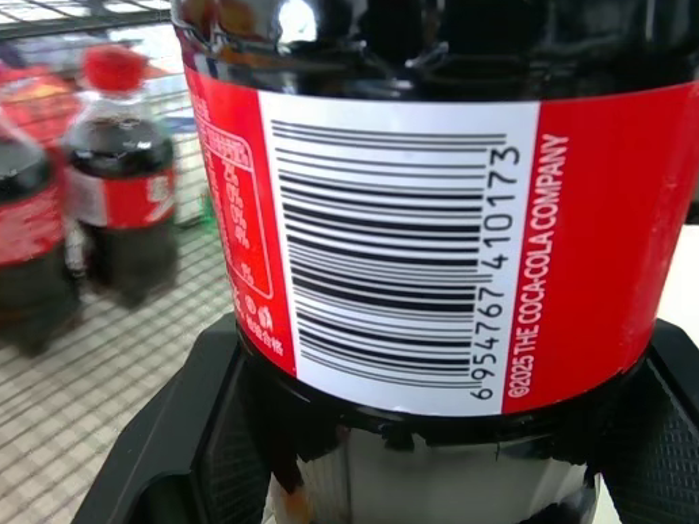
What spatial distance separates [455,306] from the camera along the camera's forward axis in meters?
0.054

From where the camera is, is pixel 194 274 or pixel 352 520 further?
pixel 194 274

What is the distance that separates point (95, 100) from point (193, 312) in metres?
0.141

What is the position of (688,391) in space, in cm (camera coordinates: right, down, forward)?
(4.2, 1.6, 6.3)

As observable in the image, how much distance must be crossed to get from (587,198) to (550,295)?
1.1cm

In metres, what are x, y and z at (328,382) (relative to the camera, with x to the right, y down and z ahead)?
(-0.002, 0.014, 0.062)

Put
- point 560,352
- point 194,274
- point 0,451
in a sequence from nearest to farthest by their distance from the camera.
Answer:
point 560,352, point 0,451, point 194,274

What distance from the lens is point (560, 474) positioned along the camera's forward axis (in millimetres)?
67

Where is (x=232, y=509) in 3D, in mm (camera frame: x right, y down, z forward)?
(-15, 31, 68)

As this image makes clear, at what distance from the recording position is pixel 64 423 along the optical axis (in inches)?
11.07

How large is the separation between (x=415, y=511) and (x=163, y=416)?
3.3cm

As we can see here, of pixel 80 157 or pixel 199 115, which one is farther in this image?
pixel 80 157

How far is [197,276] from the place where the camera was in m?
0.389

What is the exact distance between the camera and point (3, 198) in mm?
254

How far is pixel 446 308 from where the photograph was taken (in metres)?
0.055

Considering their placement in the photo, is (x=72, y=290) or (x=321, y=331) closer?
(x=321, y=331)

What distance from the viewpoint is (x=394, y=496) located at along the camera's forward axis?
0.219ft

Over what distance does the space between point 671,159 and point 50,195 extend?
287 mm

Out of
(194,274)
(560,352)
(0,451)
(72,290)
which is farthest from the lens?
(194,274)

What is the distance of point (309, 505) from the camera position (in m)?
0.076

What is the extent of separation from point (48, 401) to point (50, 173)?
12.0 centimetres

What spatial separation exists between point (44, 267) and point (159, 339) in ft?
0.264

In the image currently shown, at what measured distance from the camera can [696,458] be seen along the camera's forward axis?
0.058 meters
